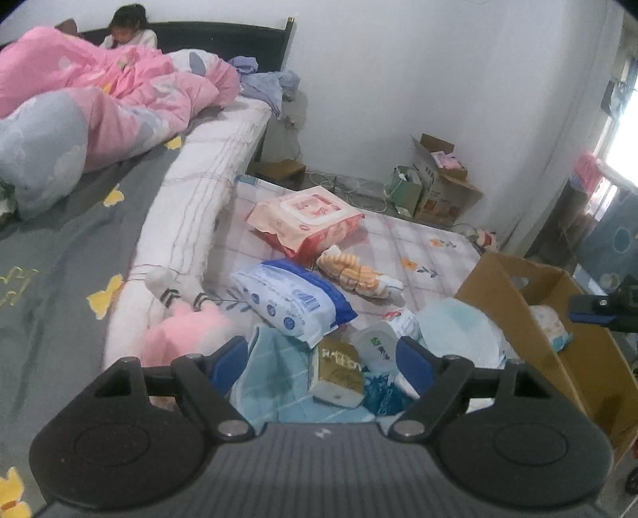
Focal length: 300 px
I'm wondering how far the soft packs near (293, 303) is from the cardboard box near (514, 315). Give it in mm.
291 millimetres

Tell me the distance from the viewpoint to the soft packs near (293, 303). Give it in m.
0.304 metres

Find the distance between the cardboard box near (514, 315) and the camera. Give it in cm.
33.6 centimetres

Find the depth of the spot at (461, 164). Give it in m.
1.727 metres

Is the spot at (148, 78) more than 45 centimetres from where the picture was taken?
yep

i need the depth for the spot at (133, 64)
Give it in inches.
25.5 inches

